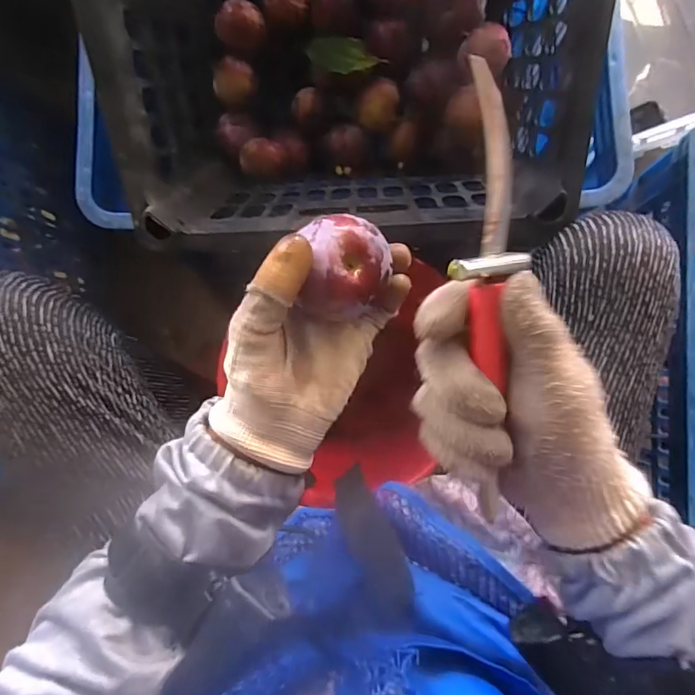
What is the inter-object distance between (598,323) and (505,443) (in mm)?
161

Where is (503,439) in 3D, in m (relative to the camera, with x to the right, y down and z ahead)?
(0.070, 0.041, 0.218)

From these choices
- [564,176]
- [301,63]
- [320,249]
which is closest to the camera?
[320,249]

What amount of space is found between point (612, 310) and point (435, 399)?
175 mm

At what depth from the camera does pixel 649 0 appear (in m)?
0.827

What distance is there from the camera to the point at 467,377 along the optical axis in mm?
215

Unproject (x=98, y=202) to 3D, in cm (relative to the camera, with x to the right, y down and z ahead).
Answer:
(-25.0, -14.5, 48.4)

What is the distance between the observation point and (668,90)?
31.67 inches

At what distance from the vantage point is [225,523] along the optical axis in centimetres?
24.6

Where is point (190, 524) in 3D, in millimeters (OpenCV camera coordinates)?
(-78, 88, 242)

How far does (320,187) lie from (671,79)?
692mm

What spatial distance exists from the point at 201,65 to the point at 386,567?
1.675 feet

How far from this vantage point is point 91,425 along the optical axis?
373 mm

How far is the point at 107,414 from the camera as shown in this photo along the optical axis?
381mm

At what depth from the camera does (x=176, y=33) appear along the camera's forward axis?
450 millimetres

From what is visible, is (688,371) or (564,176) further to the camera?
(688,371)

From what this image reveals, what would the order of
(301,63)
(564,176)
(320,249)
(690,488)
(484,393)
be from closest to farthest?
(484,393) → (320,249) → (564,176) → (690,488) → (301,63)

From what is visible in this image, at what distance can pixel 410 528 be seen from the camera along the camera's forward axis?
371 millimetres

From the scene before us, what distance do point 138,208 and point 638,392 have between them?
39.1cm

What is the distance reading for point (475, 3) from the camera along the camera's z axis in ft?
1.559

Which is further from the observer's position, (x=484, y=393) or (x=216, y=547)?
(x=216, y=547)

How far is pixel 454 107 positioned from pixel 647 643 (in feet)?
1.510
